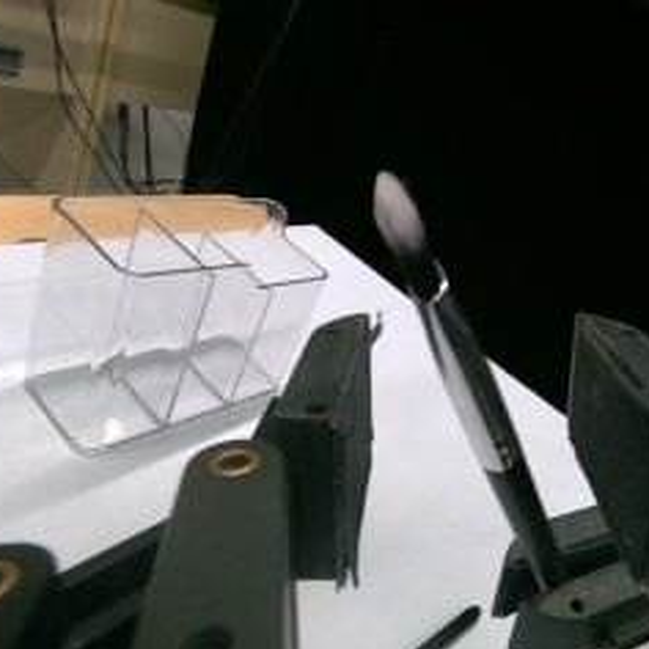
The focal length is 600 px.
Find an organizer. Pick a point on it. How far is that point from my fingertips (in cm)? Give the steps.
Where the fingertips would meet: at (464, 363), depth ≈ 11.2 cm
Organizer: at (180, 287), depth ≈ 24.9 cm
Forward = object depth - fingertip depth = 24.9 - 11.2 = 13.7 cm
Right of the fingertips ≈ -10.6 cm
Down from the fingertips ≈ -2.4 cm
Distance = sqrt(forward^2 + right^2 + down^2) = sqrt(13.7^2 + (-10.6)^2 + (-2.4)^2) = 17.5 cm
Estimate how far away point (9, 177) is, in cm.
161.9
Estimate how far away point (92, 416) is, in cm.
26.6
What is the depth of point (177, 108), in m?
1.622
